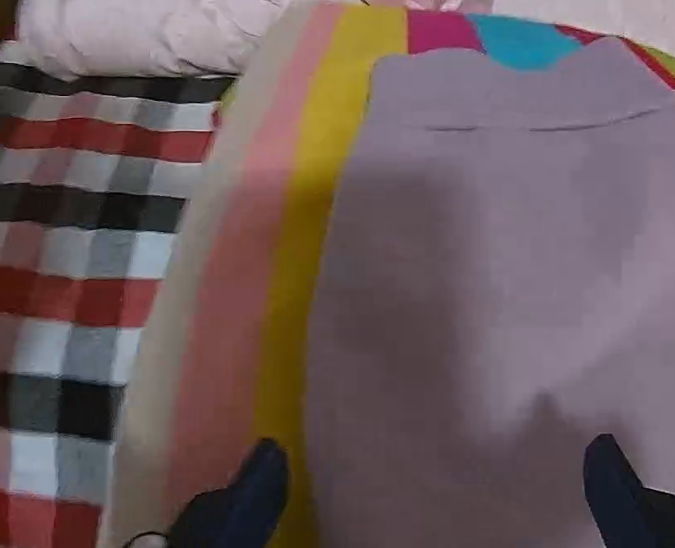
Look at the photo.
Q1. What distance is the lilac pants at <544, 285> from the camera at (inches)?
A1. Around 5.7 in.

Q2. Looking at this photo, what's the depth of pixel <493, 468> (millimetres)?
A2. Around 114 mm.

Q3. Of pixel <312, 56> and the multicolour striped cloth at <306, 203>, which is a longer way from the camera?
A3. Pixel <312, 56>.

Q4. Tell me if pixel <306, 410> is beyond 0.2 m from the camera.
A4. No.

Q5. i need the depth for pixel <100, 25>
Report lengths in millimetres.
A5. Around 411 mm.

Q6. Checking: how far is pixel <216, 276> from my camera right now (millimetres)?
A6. Around 146 mm.

